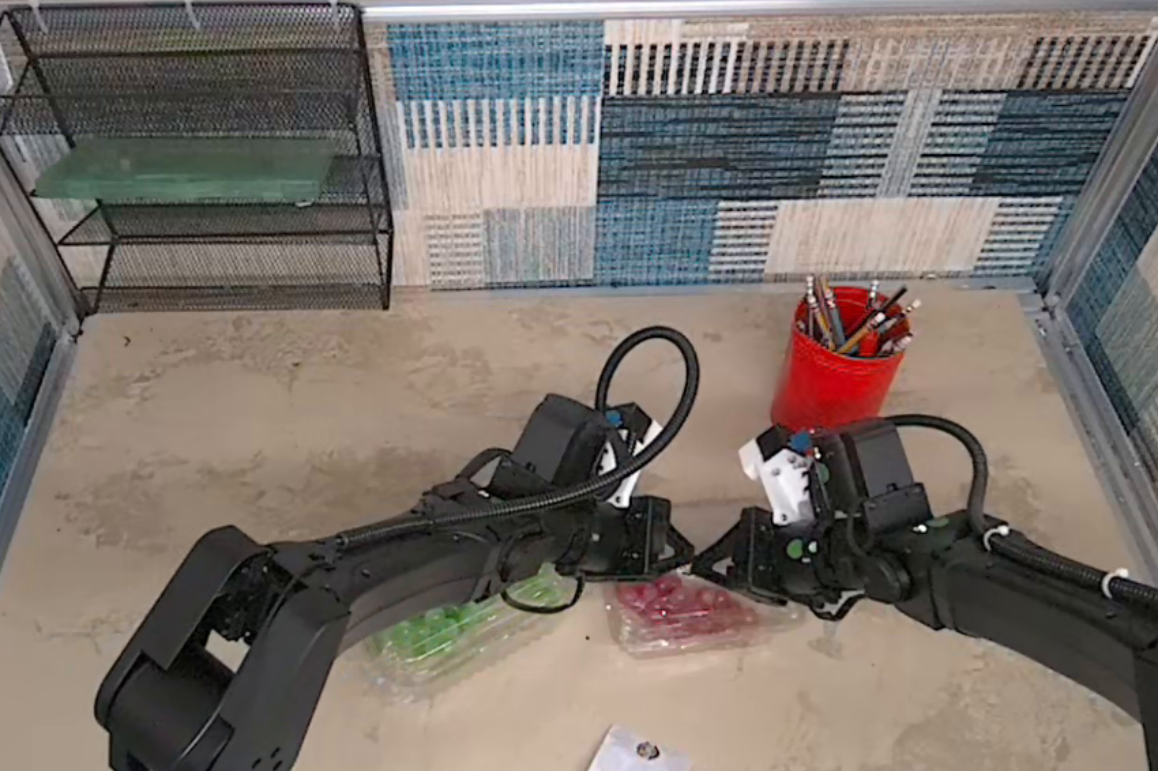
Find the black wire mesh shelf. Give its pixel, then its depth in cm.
(235, 160), 99.9 cm
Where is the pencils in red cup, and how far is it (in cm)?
(884, 328), 98.5 cm
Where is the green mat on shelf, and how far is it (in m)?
(105, 170), 0.993 m
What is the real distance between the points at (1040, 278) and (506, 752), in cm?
86.8
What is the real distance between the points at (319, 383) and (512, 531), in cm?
51.8
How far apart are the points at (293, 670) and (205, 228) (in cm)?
79.3
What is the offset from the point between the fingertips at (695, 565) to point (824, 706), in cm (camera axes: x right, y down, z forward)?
11.3, 12.3, -0.5
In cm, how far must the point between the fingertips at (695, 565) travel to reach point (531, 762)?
22.2
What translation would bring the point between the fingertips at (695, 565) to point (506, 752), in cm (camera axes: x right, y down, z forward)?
-16.7, 16.0, -1.6
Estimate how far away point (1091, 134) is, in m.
1.119
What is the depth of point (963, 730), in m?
0.897
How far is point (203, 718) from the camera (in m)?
0.511
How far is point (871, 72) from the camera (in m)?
1.062
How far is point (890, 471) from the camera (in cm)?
74.5
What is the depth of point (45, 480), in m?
1.081
